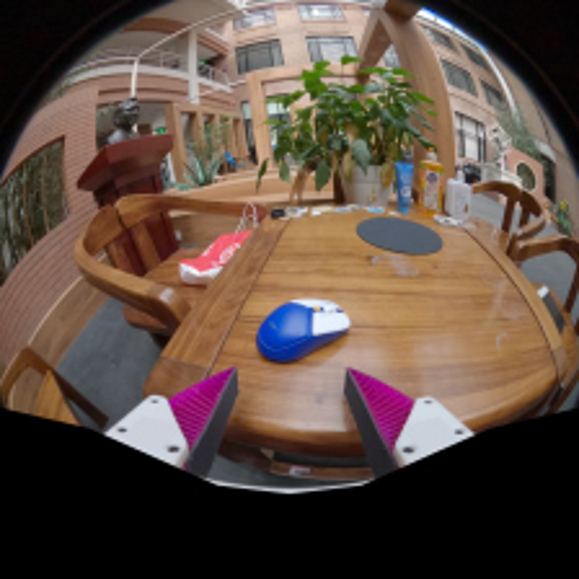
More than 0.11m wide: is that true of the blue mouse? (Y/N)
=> N
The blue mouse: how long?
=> 0.105m
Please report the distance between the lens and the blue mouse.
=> 0.229m
